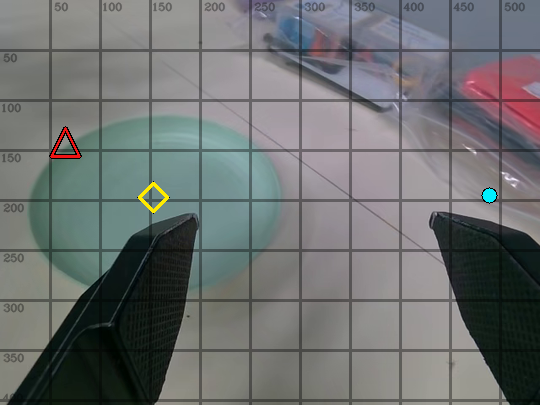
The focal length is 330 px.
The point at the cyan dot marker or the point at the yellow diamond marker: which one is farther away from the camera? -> The point at the cyan dot marker
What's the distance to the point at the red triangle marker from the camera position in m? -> 0.324 meters
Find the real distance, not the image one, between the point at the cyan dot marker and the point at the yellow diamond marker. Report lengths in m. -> 0.352 meters
